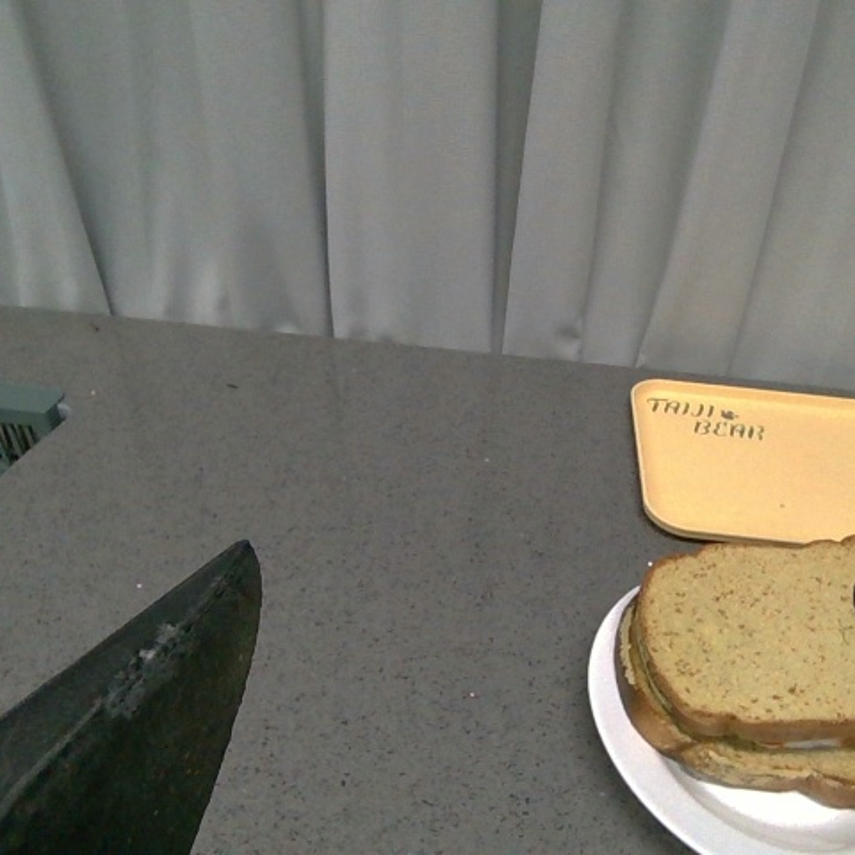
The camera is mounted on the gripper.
How far should you strafe to line up with the plate @ x=720, y=820?
Answer:
right by 9.7 cm
How far does the hand need to go straight ahead to be even with the plate @ x=720, y=820?
Answer:
11.4 cm
vertical offset, wrist-cam image, gripper line to the plate @ x=720, y=820
Answer:
down by 24.8 cm
